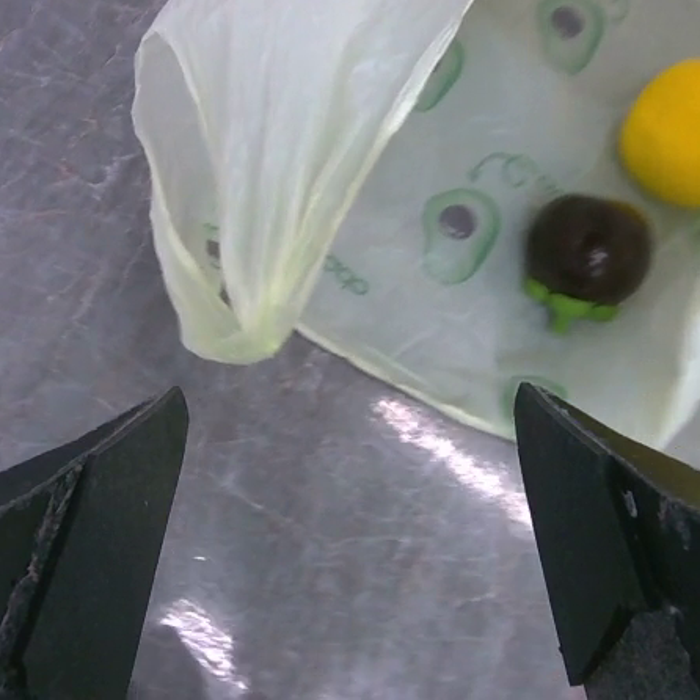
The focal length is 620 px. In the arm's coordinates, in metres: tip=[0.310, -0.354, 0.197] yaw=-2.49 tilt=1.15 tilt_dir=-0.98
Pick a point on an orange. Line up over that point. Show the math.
Orange: at (699, 129)
Spot straight below the gripper: (312, 451)
Offset right in the picture ~ 0.205 m
Offset up in the picture ~ 0.168 m
Picture right, in the arm's axes = (cos(yaw), sin(yaw)) = (cos(-2.49), sin(-2.49)) = (-0.795, -0.606)
Picture up, in the arm's axes = (-sin(yaw), cos(yaw)) = (0.606, -0.795)
Move = offset right * picture right + offset up * picture up = 0.205 * (-0.795, -0.606) + 0.168 * (0.606, -0.795) = (-0.061, -0.258) m
Target = tip + move = (0.310, -0.354) + (-0.061, -0.258) = (0.249, -0.612) m
Distance to move = sqrt((-0.061)**2 + (-0.258)**2) = 0.265 m
Lined up already (within 0.02 m)? 0.265 >= 0.02, so no
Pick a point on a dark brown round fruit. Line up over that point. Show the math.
Dark brown round fruit: at (589, 244)
Spot straight below the gripper: (312, 451)
Offset right in the picture ~ 0.137 m
Offset up in the picture ~ 0.100 m
Picture right, in the arm's axes = (cos(yaw), sin(yaw)) = (cos(-2.49), sin(-2.49)) = (-0.795, -0.606)
Picture up, in the arm's axes = (-sin(yaw), cos(yaw)) = (0.606, -0.795)
Move = offset right * picture right + offset up * picture up = 0.137 * (-0.795, -0.606) + 0.100 * (0.606, -0.795) = (-0.048, -0.163) m
Target = tip + move = (0.310, -0.354) + (-0.048, -0.163) = (0.262, -0.517) m
Distance to move = sqrt((-0.048)**2 + (-0.163)**2) = 0.170 m
Lined up already (within 0.02 m)? 0.170 >= 0.02, so no
